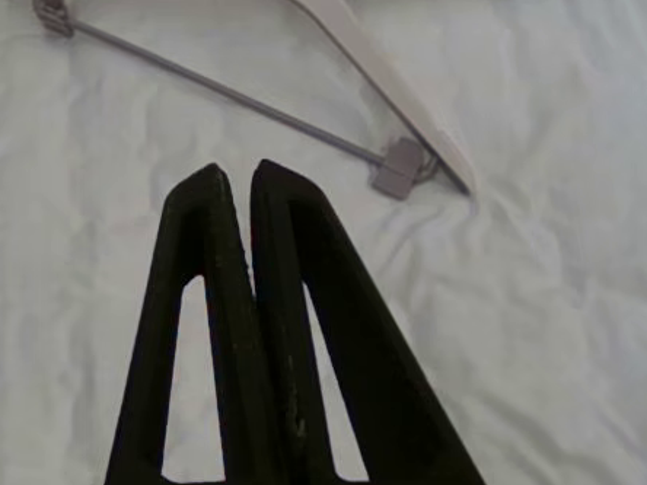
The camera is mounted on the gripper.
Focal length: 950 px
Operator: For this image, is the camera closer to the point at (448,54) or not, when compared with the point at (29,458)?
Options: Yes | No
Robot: No
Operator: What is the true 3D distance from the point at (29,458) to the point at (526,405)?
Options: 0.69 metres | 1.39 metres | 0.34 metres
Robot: 0.34 metres
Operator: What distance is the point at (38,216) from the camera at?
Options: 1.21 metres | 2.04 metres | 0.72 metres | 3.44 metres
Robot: 0.72 metres
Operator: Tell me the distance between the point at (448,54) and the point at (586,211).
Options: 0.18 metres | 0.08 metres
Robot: 0.18 metres
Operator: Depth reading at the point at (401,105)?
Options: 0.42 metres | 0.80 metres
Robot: 0.80 metres
